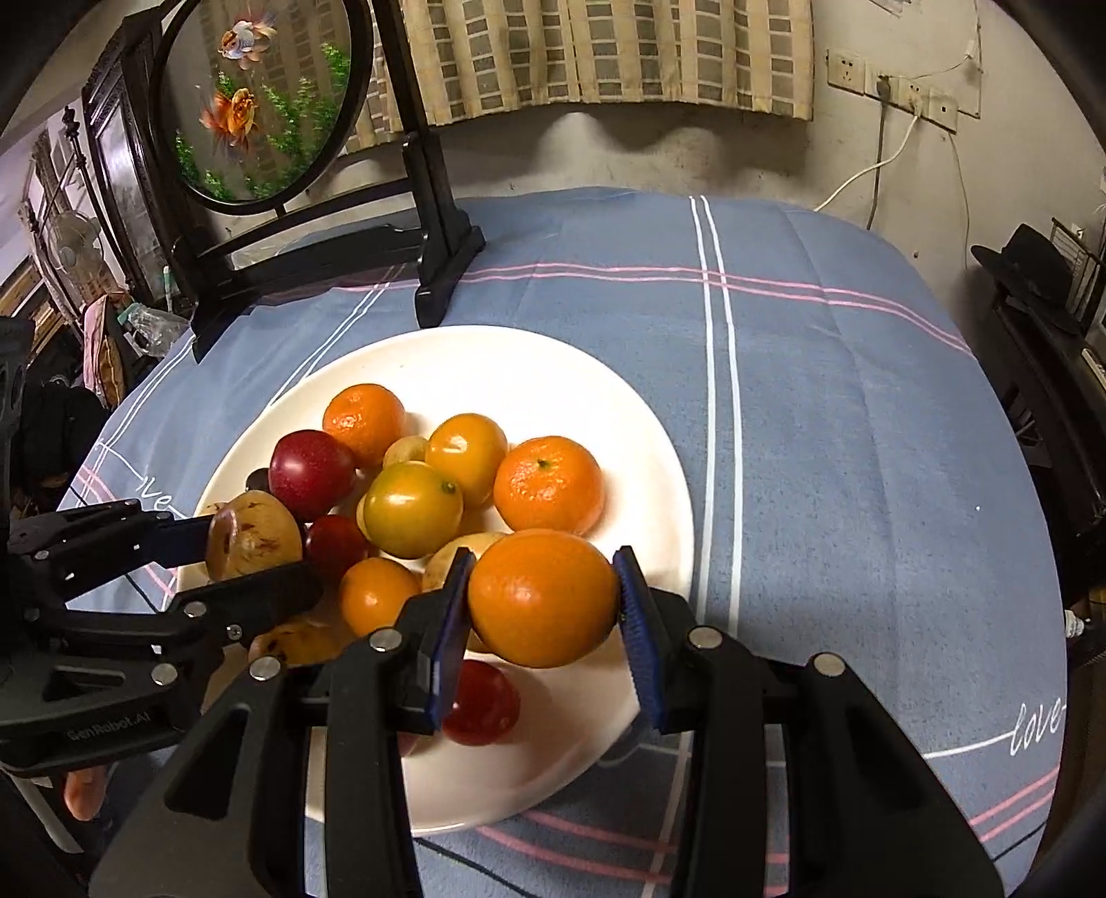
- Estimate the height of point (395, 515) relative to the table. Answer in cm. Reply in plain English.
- Its height is 4.4 cm.
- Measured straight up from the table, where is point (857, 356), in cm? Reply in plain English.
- It's 0.0 cm up.
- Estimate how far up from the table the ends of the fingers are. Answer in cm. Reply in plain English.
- The tips are 4.0 cm up.
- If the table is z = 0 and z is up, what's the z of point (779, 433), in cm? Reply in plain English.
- It's 0.0 cm up.
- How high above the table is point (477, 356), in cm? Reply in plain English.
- Its height is 2.0 cm.
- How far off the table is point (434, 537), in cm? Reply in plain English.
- It's 3.4 cm up.
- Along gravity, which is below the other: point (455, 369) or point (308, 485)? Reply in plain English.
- It's point (455, 369).
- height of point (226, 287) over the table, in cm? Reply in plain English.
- It's 5.4 cm up.
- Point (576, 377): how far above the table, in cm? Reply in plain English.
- It's 2.1 cm up.
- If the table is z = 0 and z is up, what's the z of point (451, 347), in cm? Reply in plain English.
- It's 2.3 cm up.
